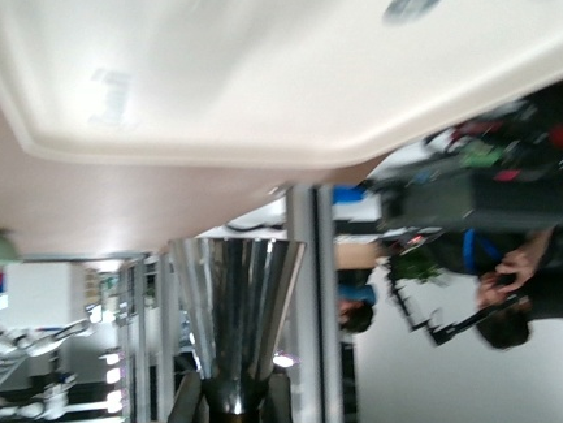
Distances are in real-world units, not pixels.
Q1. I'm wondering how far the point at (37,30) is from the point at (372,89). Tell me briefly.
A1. 15.4 cm

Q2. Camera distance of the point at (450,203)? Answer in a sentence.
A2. That's 44.9 cm.

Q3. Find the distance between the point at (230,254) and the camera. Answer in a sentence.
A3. I'd say 13.3 cm.

